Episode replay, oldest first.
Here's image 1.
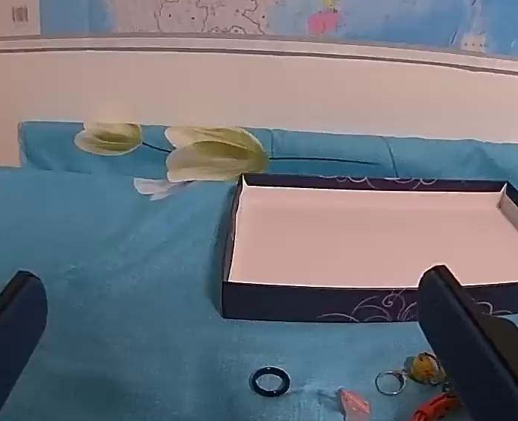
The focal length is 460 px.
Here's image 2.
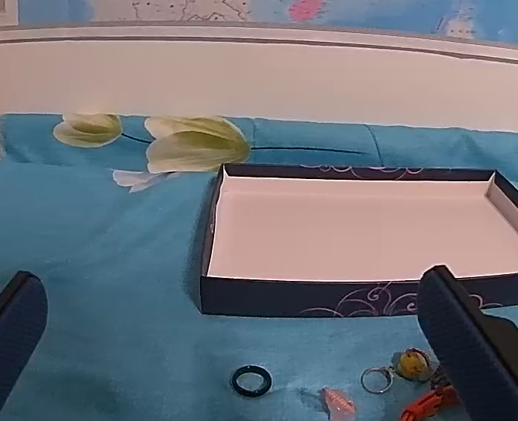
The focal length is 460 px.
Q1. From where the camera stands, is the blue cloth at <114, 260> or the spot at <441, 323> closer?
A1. The spot at <441, 323> sits closer.

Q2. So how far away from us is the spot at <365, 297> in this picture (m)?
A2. 0.298 metres.

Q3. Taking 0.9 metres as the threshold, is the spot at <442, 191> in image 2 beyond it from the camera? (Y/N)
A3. N

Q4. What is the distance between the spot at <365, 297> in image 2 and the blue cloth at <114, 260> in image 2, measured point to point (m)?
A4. Straight line: 0.189 metres.

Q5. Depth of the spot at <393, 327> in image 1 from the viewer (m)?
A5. Looks like 0.311 metres.

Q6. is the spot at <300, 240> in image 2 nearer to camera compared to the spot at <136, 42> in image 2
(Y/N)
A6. Y

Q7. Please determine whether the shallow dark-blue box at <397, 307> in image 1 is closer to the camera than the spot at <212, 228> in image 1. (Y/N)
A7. Y

